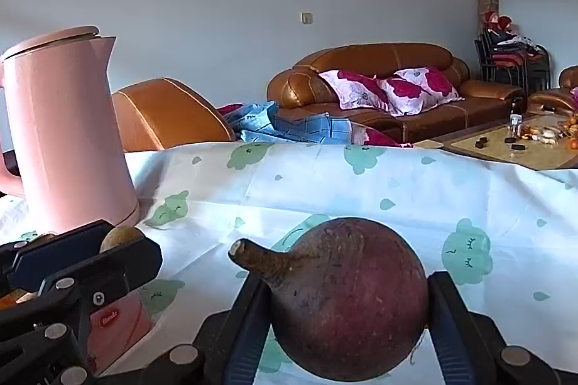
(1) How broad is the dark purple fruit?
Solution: Approximately 4.5 cm.
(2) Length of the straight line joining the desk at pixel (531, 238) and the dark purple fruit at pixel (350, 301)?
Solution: About 26.0 cm.
